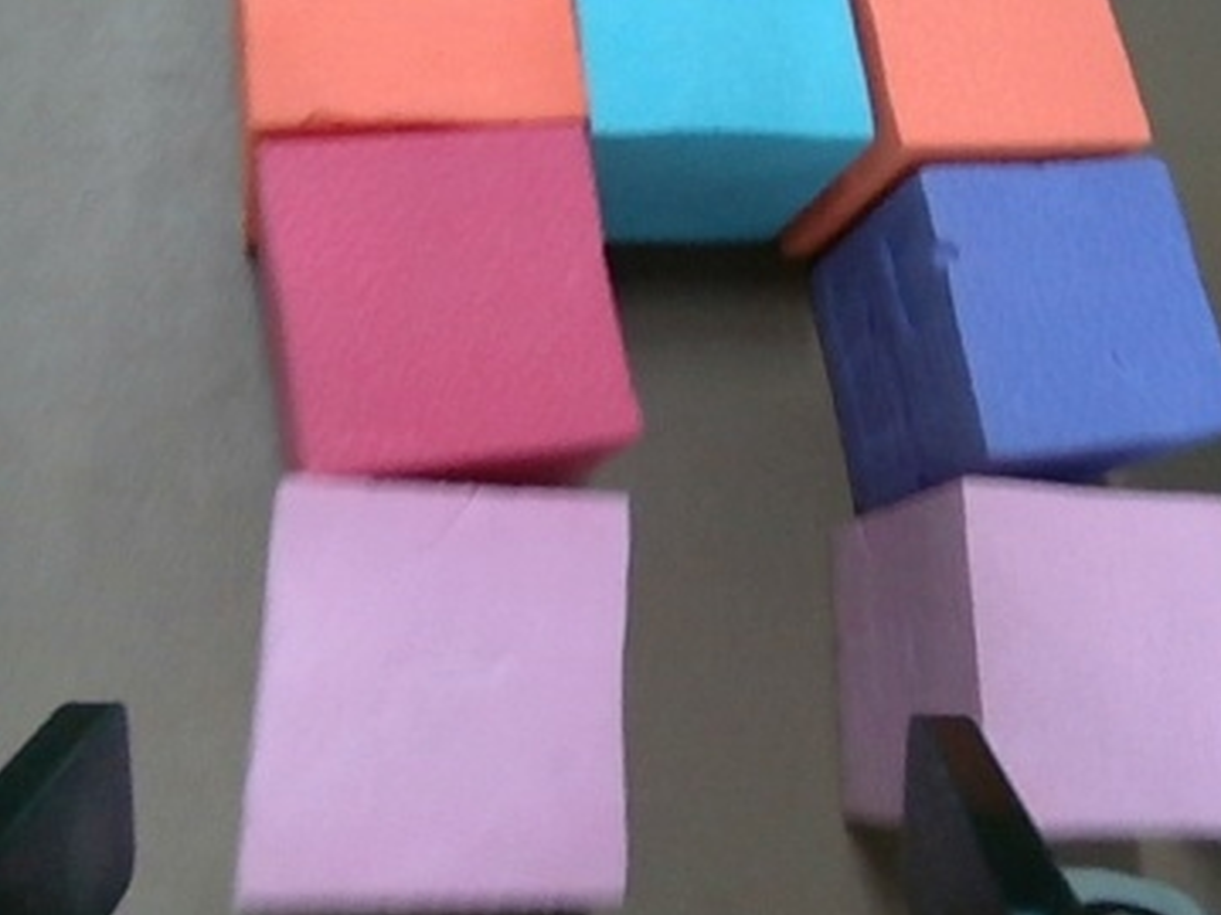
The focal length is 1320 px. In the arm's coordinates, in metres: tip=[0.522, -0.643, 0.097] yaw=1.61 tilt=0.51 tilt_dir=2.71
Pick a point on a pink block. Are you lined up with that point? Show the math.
Pink block: at (440, 695)
Going straight down, the gripper lands at: (471, 784)
Gap right in the image ≈ -0.004 m
Gap up in the image ≈ 0.013 m
Image right, in the arm's axes = (cos(yaw), sin(yaw)) = (cos(1.61), sin(1.61)) = (-0.039, 0.999)
Image up, in the arm's axes = (-sin(yaw), cos(yaw)) = (-0.999, -0.039)
Move = gap right × image right + gap up × image up = -0.004 × (-0.039, 0.999) + 0.013 × (-0.999, -0.039) = (-0.013, -0.005) m
Goal = tip + move = (0.522, -0.643) + (-0.013, -0.005) = (0.509, -0.648) m
Length of the move = √((-0.013)² + (-0.005)²) = 0.014 m
Lined up (within 0.02 m)? 0.014 < 0.02, so yes
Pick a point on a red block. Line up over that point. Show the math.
Red block: at (447, 338)
Going straight down, the gripper lands at: (471, 784)
Gap right in the image ≈ -0.005 m
Gap up in the image ≈ 0.072 m
Image right, in the arm's axes = (cos(yaw), sin(yaw)) = (cos(1.61), sin(1.61)) = (-0.039, 0.999)
Image up, in the arm's axes = (-sin(yaw), cos(yaw)) = (-0.999, -0.039)
Move = gap right × image right + gap up × image up = -0.005 × (-0.039, 0.999) + 0.072 × (-0.999, -0.039) = (-0.072, -0.008) m
Goal = tip + move = (0.522, -0.643) + (-0.072, -0.008) = (0.450, -0.651) m
Length of the move = √((-0.072)² + (-0.008)²) = 0.072 m
Already lined up (within 0.02 m)? 0.072 ≥ 0.02, so no
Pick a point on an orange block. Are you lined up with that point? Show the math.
Orange block: at (991, 45)
Going straight down, the gripper lands at: (471, 784)
Gap right in the image ≈ 0.106 m
Gap up in the image ≈ 0.143 m
Image right, in the arm's axes = (cos(yaw), sin(yaw)) = (cos(1.61), sin(1.61)) = (-0.039, 0.999)
Image up, in the arm's axes = (-sin(yaw), cos(yaw)) = (-0.999, -0.039)
Move = gap right × image right + gap up × image up = 0.106 × (-0.039, 0.999) + 0.143 × (-0.999, -0.039) = (-0.147, 0.100) m
Goal = tip + move = (0.522, -0.643) + (-0.147, 0.100) = (0.375, -0.543) m
Length of the move = √((-0.147)² + 0.100²) = 0.178 m
Lined up (within 0.02 m)? 0.178 ≥ 0.02, so no
